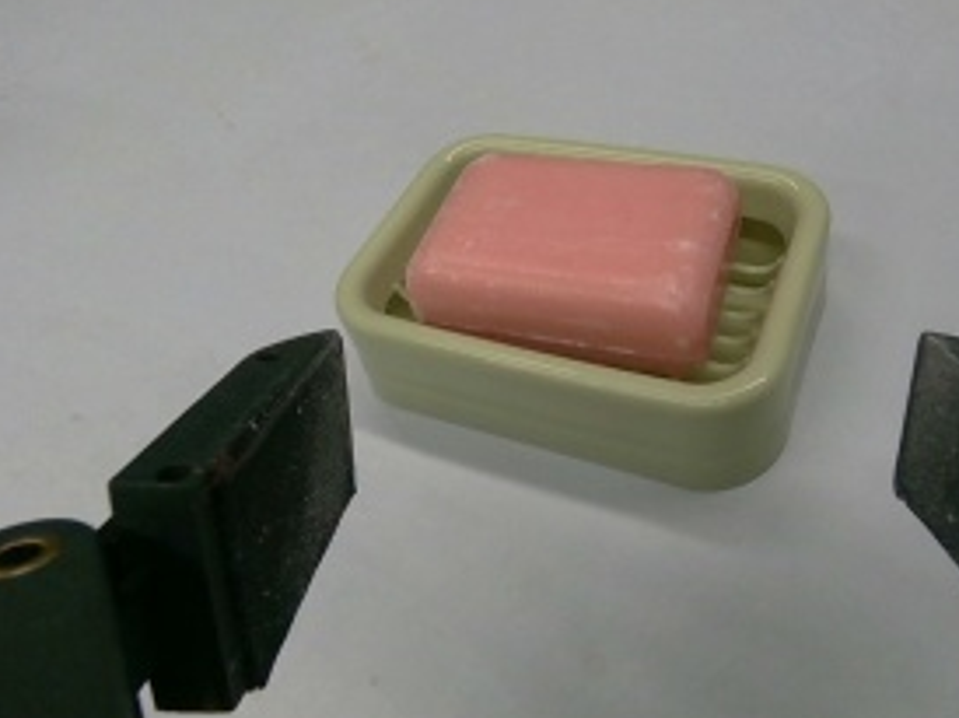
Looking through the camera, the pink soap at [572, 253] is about 181 mm away.
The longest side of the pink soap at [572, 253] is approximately 74 mm.
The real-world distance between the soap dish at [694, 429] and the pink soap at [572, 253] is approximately 50 mm.
